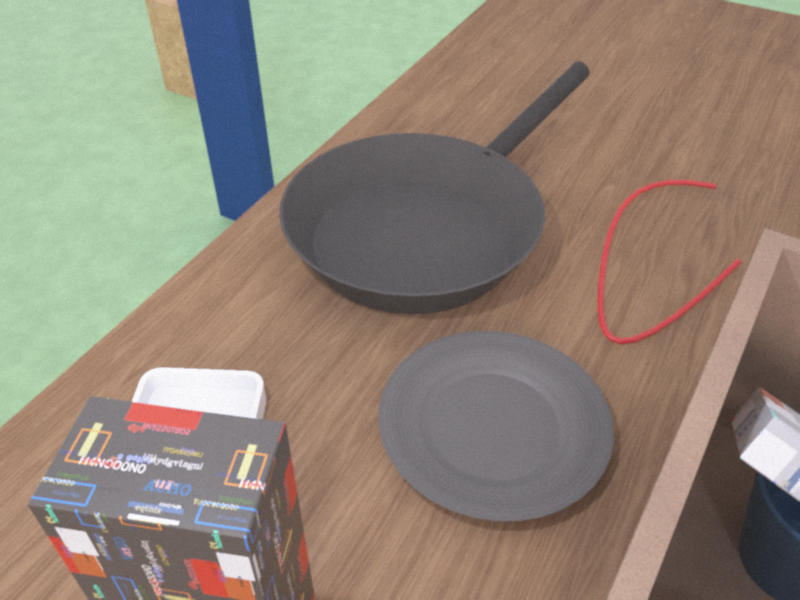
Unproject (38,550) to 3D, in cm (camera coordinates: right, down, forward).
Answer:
(-23.6, 16.4, 49.8)

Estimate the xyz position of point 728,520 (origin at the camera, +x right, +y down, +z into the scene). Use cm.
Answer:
(22.1, 14.8, 51.2)

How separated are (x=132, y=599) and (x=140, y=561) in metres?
0.046

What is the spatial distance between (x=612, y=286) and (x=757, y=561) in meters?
0.276

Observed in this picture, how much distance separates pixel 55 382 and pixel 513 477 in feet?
1.186

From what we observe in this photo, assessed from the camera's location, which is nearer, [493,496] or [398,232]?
[493,496]

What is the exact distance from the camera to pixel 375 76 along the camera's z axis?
2790mm

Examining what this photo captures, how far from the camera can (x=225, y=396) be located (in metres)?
0.586

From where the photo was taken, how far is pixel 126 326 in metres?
0.643

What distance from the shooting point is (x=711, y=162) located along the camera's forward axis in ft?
2.691

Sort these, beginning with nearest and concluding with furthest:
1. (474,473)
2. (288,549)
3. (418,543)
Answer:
(288,549) → (418,543) → (474,473)

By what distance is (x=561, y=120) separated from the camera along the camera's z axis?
34.67 inches

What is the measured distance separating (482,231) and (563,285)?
9.8 cm

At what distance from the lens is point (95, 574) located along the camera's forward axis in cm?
35.9

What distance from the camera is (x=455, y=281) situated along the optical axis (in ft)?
2.225

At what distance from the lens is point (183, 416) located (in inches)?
13.84

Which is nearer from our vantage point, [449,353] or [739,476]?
[739,476]

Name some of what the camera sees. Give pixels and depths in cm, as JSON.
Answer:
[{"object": "box", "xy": [175, 506], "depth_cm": 31.8}, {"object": "pan", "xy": [420, 213], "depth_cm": 74.8}]
